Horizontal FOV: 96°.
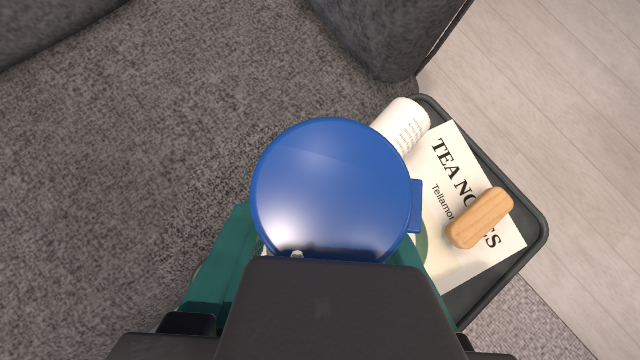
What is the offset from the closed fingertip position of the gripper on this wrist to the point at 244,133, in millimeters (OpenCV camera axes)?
(-148, -99, 409)

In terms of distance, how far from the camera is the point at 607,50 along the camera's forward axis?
1.230 m

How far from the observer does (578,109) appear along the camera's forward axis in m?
1.164

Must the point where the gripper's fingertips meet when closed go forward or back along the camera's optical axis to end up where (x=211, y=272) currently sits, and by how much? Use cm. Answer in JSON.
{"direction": "back", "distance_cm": 8.1}

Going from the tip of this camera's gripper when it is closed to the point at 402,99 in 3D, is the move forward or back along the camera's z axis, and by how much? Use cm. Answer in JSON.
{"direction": "forward", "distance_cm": 19.4}

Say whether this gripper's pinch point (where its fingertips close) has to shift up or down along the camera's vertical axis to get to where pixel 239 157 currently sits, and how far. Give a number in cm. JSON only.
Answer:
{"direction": "up", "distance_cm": 5.1}

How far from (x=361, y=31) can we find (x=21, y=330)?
800 mm

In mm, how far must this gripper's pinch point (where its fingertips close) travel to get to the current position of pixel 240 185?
422

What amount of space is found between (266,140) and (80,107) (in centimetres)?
36.8

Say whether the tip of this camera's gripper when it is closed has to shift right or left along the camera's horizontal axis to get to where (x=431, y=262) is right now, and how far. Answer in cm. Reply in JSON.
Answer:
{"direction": "right", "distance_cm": 14.6}

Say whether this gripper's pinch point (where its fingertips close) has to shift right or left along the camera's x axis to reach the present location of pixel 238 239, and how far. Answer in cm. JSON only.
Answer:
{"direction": "left", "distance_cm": 2.7}

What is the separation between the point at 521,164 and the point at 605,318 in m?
0.592

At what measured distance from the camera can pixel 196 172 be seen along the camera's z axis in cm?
55.6

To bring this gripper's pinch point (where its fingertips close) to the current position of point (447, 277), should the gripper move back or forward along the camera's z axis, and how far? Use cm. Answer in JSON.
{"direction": "forward", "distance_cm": 20.6}

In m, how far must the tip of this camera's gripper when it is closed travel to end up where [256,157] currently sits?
0.424

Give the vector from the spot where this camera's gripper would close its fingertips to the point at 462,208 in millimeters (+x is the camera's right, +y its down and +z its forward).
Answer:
(195, 32, 226)

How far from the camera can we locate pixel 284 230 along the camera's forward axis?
0.215 feet

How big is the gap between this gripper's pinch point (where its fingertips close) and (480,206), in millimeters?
280

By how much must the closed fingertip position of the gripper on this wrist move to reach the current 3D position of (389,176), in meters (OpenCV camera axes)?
(0.018, -0.007, -0.099)

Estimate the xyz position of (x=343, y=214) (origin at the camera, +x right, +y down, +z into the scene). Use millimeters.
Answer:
(5, 8, 67)
